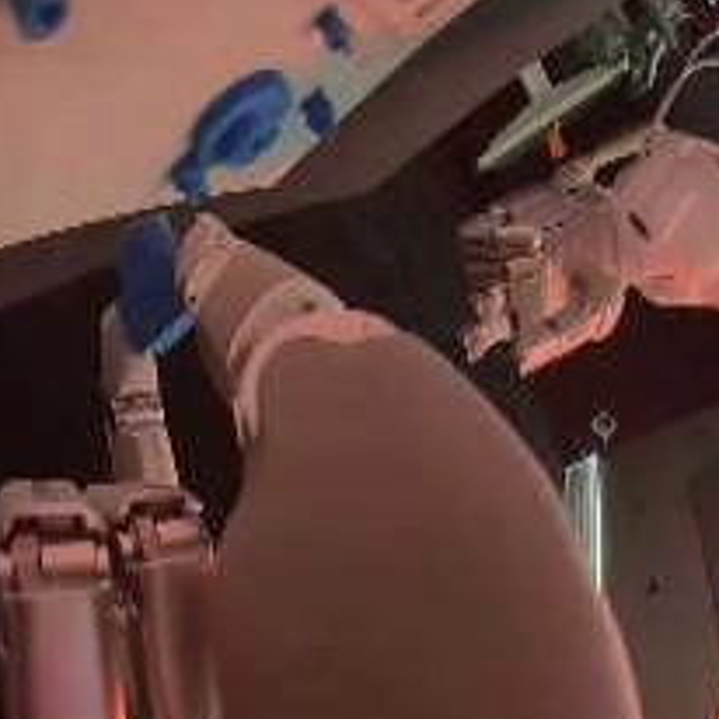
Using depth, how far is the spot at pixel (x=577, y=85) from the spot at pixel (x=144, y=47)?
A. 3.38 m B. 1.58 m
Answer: B. 1.58 m
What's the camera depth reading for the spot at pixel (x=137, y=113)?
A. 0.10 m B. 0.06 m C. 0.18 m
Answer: C. 0.18 m
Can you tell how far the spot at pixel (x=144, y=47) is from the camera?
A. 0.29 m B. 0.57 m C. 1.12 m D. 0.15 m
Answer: D. 0.15 m
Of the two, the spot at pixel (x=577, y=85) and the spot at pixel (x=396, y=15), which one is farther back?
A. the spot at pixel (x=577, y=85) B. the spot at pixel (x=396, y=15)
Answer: A. the spot at pixel (x=577, y=85)
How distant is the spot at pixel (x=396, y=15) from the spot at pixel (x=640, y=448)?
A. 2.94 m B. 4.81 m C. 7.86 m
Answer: A. 2.94 m
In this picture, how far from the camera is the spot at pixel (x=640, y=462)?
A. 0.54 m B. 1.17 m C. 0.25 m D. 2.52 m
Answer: D. 2.52 m
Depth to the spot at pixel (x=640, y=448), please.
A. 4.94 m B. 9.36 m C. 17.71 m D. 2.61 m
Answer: D. 2.61 m
